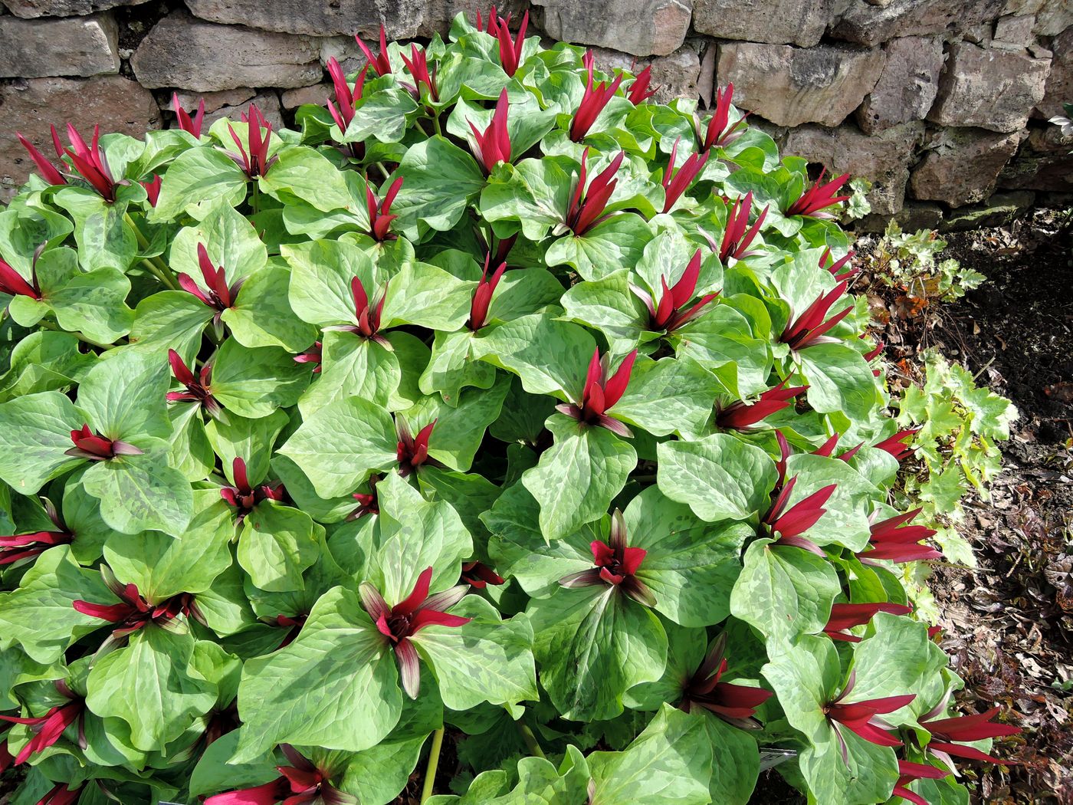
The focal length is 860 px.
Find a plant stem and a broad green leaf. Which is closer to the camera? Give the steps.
Plant stem: at (152, 262), depth ≈ 89.1 cm
Broad green leaf: at (322, 684), depth ≈ 64.0 cm
Compare the depths: 64.0 < 89.1
Closer to the camera: broad green leaf
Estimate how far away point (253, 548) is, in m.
0.708
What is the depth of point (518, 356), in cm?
73.5
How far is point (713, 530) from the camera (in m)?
0.714
